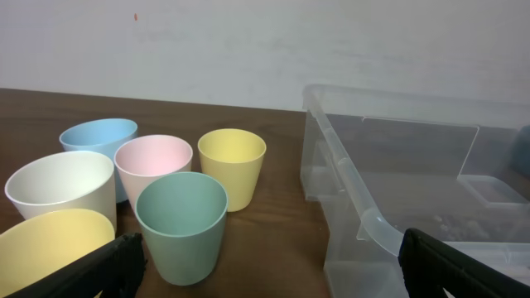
**Question:** How far left/right must the TCP travel to sit in line with the container located at <412, 157> in mm?
**Answer:** right: 233

**Question:** Gripper needs to go left or right to reach the green cup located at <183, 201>?
**Answer:** left

**Question:** If I wanted my jaws lined up with the yellow bowl located at <58, 236>, how far would I slide sideways in mm?
**Answer:** left: 160

**Question:** How far must I push the gripper forward so the fingertips line up with the container located at <412, 157> in mm? Leave out the unit.
**Answer:** 308

**Question:** How far must I push the gripper forward so the fingertips line up with the green cup in mm? Leave out the unit.
**Answer:** 146

